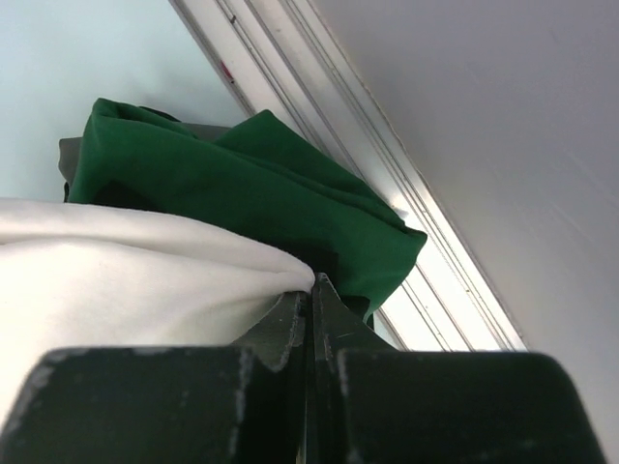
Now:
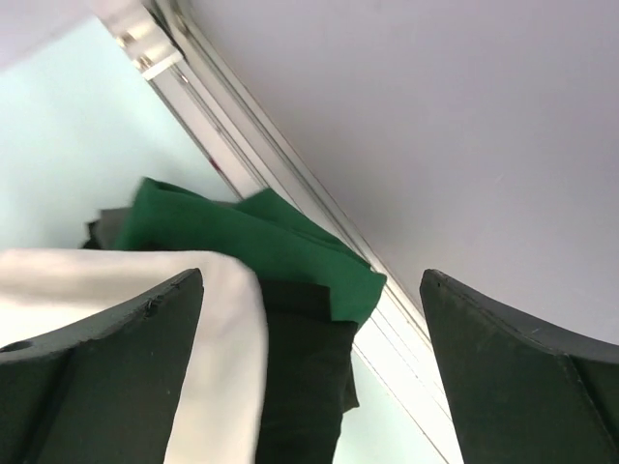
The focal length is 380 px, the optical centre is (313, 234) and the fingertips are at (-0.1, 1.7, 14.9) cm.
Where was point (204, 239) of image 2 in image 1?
[170, 185]
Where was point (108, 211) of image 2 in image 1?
[67, 140]
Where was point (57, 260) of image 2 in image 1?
out of view
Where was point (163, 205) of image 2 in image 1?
[117, 139]
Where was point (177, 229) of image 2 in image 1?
[135, 172]
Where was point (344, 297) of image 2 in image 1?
[359, 265]
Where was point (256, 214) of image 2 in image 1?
[245, 149]
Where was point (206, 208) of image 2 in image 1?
[174, 143]
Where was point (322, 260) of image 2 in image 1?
[330, 217]
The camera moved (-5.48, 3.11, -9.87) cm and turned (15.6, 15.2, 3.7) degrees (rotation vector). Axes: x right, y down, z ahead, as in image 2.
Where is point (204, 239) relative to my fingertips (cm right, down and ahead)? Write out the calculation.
In image 1: (170, 185)
Lens distortion: small
With the camera's turn undone = (170, 185) rotated by (-15.6, -15.2, -3.7) degrees = (37, 305)
Parallax in x = 37 - 204 = -167 px
Pixels from centre = 37 - 313 = -276 px
Depth = (focal length * move right - pixels from centre * move ahead) / parallax = (380 * (-5.48) - (-276) * (-9.87)) / (-167) = (-2082.4 - 2724.12) / (-167) = -4806.52 / (-167) = 28.8 cm
Right of the camera = (x - centre x) * depth / focal length = (204 - 313) * 28.8 / 380 = -8.3 cm
Down from the camera = (y - centre y) * depth / focal length = (239 - 234) * 28.8 / 380 = 0.4 cm
From the fingertips = (right, down, depth) - fingertips = (-8.3, 0.4, 28.8) - (-0.1, 1.7, 14.9) = (-8.2, -1.3, 13.9) cm
Between the fingers? no
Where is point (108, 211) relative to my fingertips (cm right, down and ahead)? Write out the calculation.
In image 1: (67, 140)
Lens distortion: small
With the camera's turn undone = (67, 140) rotated by (-15.6, -15.2, -3.7) degrees = (-104, 259)
Parallax in x = -104 - 108 = -212 px
Pixels from centre = -104 - 313 = -417 px
Depth = (focal length * move right - pixels from centre * move ahead) / parallax = (380 * (-5.48) - (-417) * (-9.87)) / (-212) = (-2082.4 - 4115.79) / (-212) = -6198.19 / (-212) = 29.2 cm
Right of the camera: about -15.9 cm
Down from the camera: about -1.8 cm
From the fingertips = (right, down, depth) - fingertips = (-15.9, -1.8, 29.2) - (-0.1, 1.7, 14.9) = (-15.8, -3.5, 14.3) cm
Between the fingers? no
